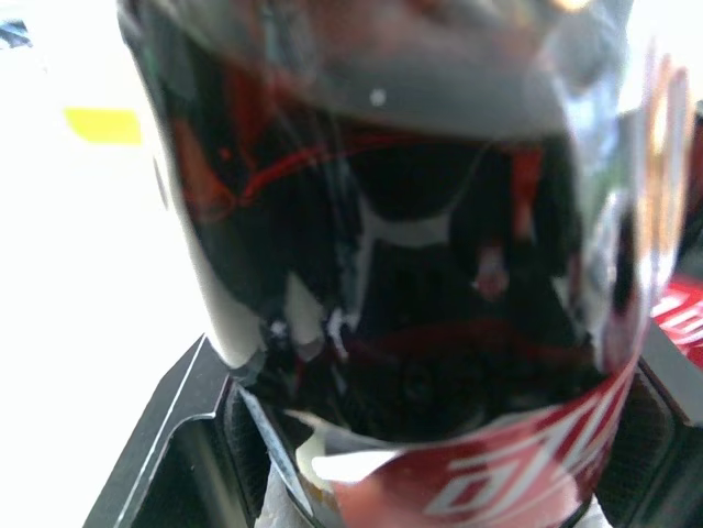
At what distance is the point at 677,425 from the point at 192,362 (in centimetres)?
7.1

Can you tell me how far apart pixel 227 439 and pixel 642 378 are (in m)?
0.062

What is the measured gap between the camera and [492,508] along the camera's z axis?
6.1 centimetres

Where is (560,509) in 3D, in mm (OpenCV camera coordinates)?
(33, 38, 67)

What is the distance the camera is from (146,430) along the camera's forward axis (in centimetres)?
6.1

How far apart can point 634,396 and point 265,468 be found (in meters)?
0.059

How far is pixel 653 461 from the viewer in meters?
0.061

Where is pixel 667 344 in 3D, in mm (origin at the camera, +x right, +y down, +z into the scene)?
(50, 13, 67)

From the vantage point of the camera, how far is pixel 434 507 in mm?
61

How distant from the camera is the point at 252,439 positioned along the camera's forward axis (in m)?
0.070

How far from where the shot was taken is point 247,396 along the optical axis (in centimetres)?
6.5

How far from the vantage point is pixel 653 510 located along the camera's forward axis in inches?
2.46

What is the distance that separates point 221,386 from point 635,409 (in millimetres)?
62

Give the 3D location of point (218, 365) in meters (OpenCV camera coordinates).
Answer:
(-0.020, 0.016, 0.068)

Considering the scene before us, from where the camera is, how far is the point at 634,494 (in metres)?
0.064

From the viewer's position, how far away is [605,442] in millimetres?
64
